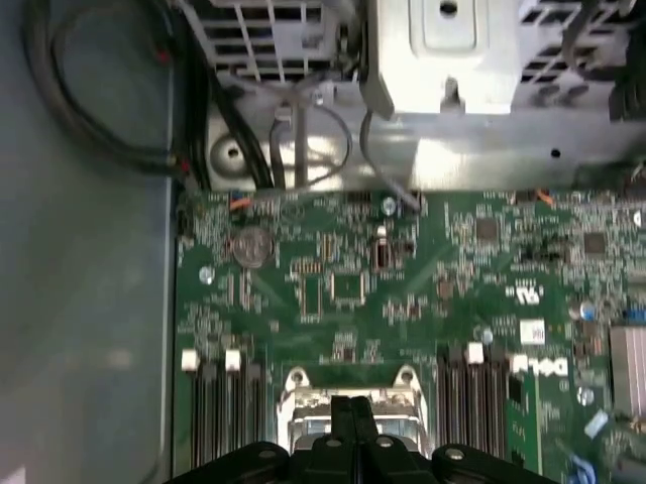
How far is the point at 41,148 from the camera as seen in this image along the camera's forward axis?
11.1 cm

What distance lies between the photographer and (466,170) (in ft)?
0.747

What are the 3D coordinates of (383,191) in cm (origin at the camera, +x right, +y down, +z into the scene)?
(3.2, -3.0, 21.1)

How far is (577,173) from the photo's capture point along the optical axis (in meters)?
0.229

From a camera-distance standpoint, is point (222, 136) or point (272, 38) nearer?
point (272, 38)

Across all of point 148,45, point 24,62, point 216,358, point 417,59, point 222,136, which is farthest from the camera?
point 222,136

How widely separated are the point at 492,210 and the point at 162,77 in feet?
0.597

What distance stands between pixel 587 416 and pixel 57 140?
26.2 cm

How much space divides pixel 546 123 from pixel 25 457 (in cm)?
27.5

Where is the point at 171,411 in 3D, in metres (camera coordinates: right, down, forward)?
(-0.076, 0.083, 0.201)

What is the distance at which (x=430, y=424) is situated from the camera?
0.201 m

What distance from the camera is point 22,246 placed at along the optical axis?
10.3 centimetres

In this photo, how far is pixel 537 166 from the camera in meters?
0.228

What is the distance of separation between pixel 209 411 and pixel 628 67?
246mm

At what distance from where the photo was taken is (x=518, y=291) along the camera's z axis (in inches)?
8.22

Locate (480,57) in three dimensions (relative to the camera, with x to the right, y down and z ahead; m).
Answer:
(0.053, -0.063, 0.132)

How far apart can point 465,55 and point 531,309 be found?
13.7 centimetres

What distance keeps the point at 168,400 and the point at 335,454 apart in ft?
0.417

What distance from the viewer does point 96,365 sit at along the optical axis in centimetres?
13.7

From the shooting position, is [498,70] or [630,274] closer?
[498,70]

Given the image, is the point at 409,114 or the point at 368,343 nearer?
the point at 409,114

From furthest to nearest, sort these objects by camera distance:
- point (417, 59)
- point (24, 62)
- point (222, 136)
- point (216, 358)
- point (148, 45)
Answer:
point (222, 136)
point (216, 358)
point (148, 45)
point (417, 59)
point (24, 62)

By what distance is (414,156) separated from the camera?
22.8 cm
